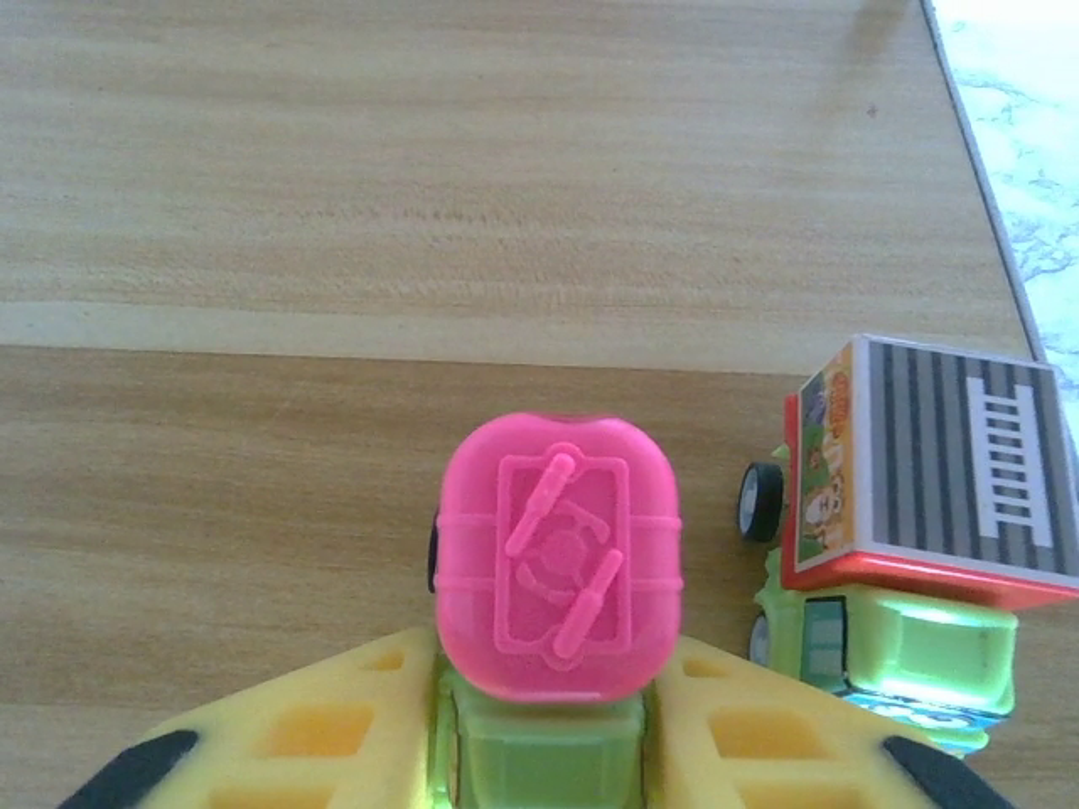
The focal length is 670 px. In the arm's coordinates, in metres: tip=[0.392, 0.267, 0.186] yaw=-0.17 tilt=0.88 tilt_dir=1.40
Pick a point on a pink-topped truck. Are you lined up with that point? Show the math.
Pink-topped truck: pixel (557, 557)
Where the gripper would land if it went straight down: (543, 666)
Gap right in the picture ≈ 0.002 m
Gap up in the picture ≈ 0.007 m
Picture right, in the arm's axes = (cos(yaw), sin(yaw)) = (cos(-0.17), sin(-0.17)) = (0.986, -0.169)
Picture up, in the arm's axes = (-sin(yaw), cos(yaw)) = (0.169, 0.986)
Move = gap right × picture right + gap up × picture up = 0.002 × (0.986, -0.169) + 0.007 × (0.169, 0.986) = (0.003, 0.007) m
Goal = tip + move = (0.392, 0.267) + (0.003, 0.007) = (0.395, 0.274) m
Length of the move = √(0.003² + 0.007²) = 0.008 m
Lined up (within 0.02 m)? 0.008 < 0.02, so yes
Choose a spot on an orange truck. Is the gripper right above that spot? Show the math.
Orange truck: pixel (919, 525)
Where the gripper would land if it went straight down: (543, 666)
Gap right in the picture ≈ 0.043 m
Gap up in the picture ≈ 0.014 m
Picture right, in the arm's axes = (cos(yaw), sin(yaw)) = (cos(-0.17), sin(-0.17)) = (0.986, -0.169)
Picture up, in the arm's axes = (-sin(yaw), cos(yaw)) = (0.169, 0.986)
Move = gap right × picture right + gap up × picture up = 0.043 × (0.986, -0.169) + 0.014 × (0.169, 0.986) = (0.045, 0.007) m
Goal = tip + move = (0.392, 0.267) + (0.045, 0.007) = (0.437, 0.274) m
Length of the move = √(0.045² + 0.007²) = 0.046 m
Lined up (within 0.02 m)? 0.046 ≥ 0.02, so no
